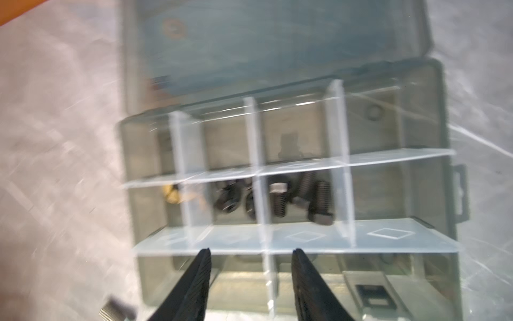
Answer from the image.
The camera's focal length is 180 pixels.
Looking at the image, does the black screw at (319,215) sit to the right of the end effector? yes
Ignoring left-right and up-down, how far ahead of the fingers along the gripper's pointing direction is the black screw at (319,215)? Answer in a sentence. Counting only the direction the gripper points, the black screw at (319,215) is ahead of the jaw tips by 0.073 meters.
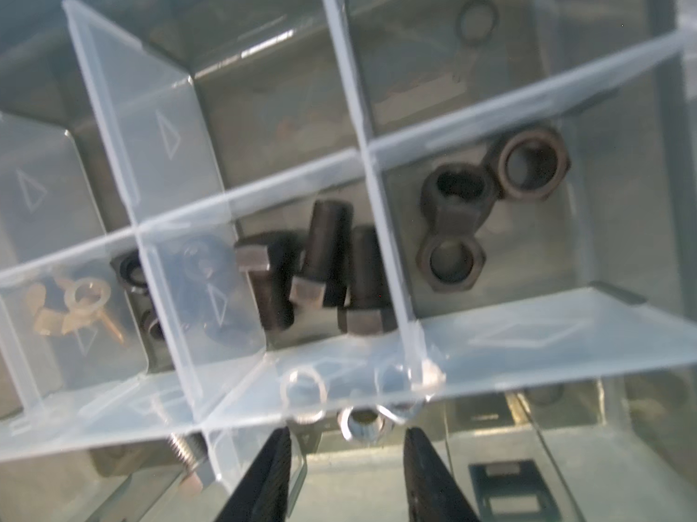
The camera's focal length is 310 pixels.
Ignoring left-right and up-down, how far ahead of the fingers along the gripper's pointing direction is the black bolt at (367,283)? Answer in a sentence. Counting only the direction the gripper points, the black bolt at (367,283) is ahead of the jaw tips by 0.048 meters.
